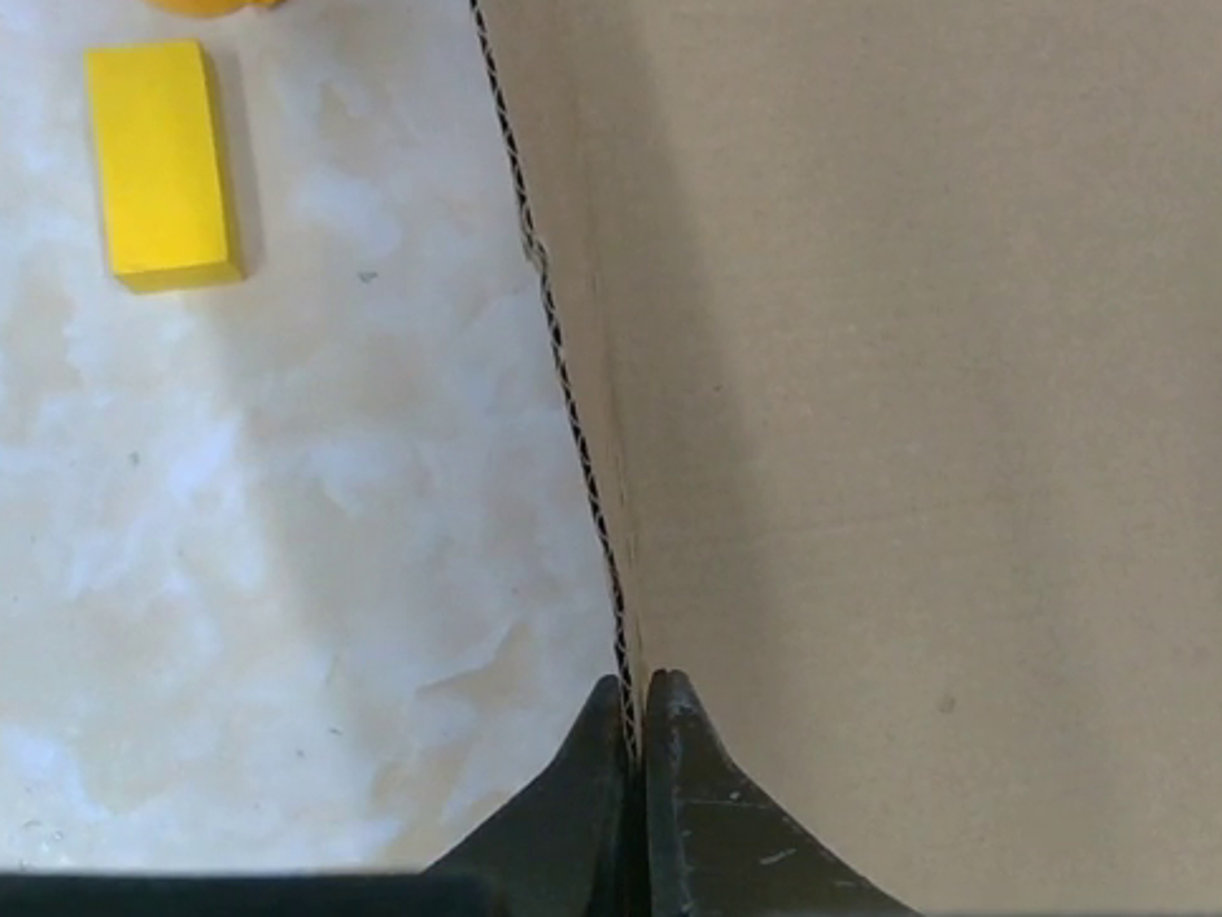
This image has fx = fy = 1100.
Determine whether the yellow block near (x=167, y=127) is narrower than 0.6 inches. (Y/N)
N.
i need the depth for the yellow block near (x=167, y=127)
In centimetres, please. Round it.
23 centimetres.
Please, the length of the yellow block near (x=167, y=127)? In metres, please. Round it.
0.05 metres.
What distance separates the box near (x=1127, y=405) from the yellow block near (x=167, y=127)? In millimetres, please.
203 millimetres.
